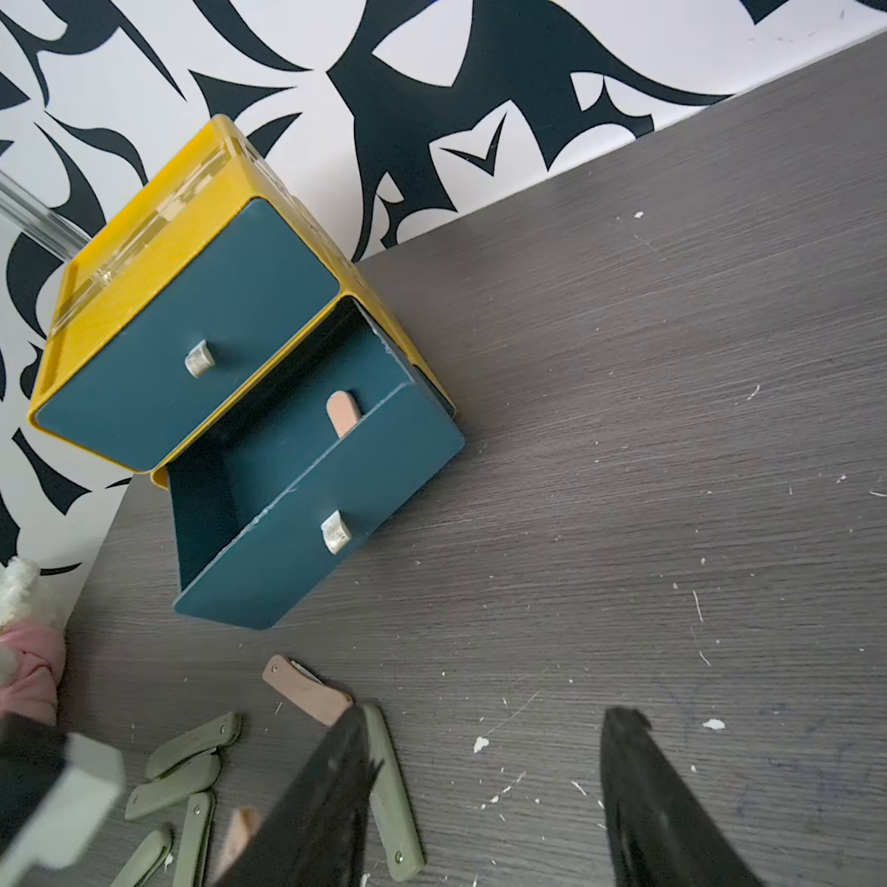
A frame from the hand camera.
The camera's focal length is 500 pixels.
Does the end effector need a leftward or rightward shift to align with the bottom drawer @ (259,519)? Left.
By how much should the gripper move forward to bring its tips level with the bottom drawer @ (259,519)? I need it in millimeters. 174 mm.
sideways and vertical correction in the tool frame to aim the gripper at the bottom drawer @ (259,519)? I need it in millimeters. Left by 139 mm, down by 74 mm.
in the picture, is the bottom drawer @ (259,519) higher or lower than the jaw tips Higher.
